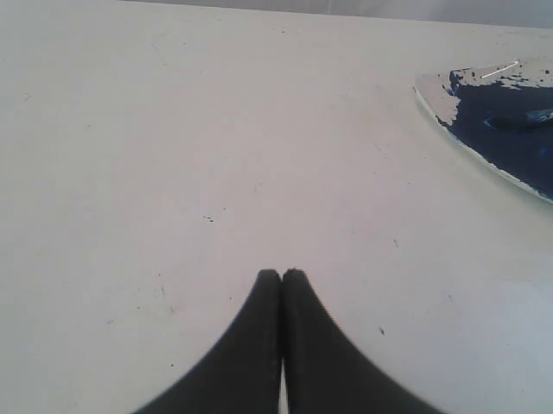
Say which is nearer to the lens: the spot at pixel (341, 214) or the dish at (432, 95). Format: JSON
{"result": "spot at pixel (341, 214)"}
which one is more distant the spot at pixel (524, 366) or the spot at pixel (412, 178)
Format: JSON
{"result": "spot at pixel (412, 178)"}
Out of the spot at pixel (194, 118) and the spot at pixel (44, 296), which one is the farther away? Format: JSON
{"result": "spot at pixel (194, 118)"}
